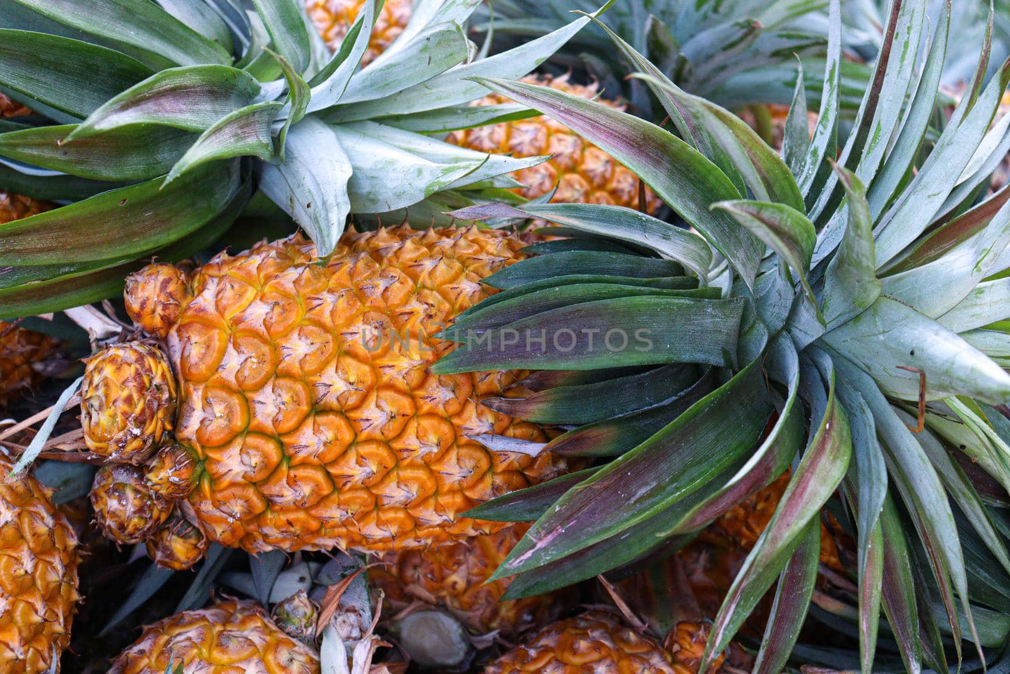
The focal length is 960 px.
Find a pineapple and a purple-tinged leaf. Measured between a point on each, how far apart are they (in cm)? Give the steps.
Pineapple: at (332, 395), depth ≈ 32.5 cm
Purple-tinged leaf: at (606, 335), depth ≈ 30.0 cm
Difference in the image plane ≈ 9.2 cm
Depth difference = 32.5 - 30.0 = 2.5 cm
Distance = √(difference in the image plane² + depth difference²) = √(9.2² + 2.5²) = 9.5 cm
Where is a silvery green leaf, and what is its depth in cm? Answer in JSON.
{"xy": [462, 80], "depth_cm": 36.7}
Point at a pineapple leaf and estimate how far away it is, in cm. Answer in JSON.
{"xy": [653, 165], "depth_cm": 29.3}
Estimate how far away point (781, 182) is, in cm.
28.9
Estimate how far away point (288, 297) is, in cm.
33.5
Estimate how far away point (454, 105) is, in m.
0.38
